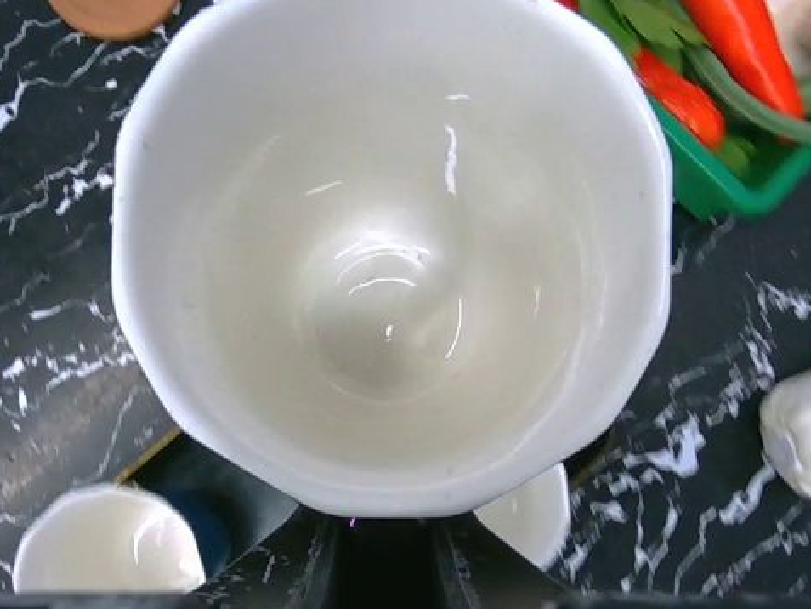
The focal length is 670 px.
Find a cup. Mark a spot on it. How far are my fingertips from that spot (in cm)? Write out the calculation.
Where the fingertips would meet: pixel (388, 489), depth ≈ 14.9 cm
Cup: pixel (395, 198), depth ≈ 11.8 cm
Ahead = object depth - fingertip depth = 11.8 - 14.9 = -3.1 cm
Right of the fingertips ≈ 0.2 cm
Down from the fingertips ≈ -5.5 cm
Distance = √(ahead² + right² + down²) = √((-3.1)² + 0.2² + (-5.5)²) = 6.3 cm
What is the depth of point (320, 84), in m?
0.103
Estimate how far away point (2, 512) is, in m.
0.402
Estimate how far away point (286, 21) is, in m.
0.094
